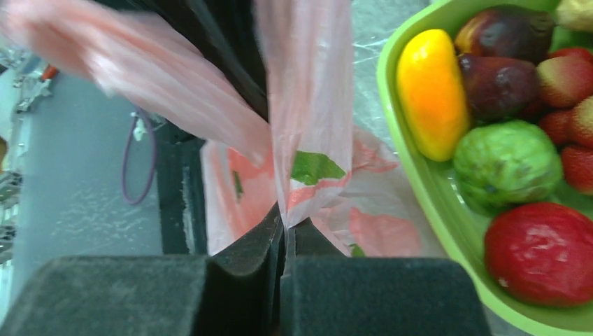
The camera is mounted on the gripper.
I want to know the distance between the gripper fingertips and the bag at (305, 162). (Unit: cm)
4.5 cm
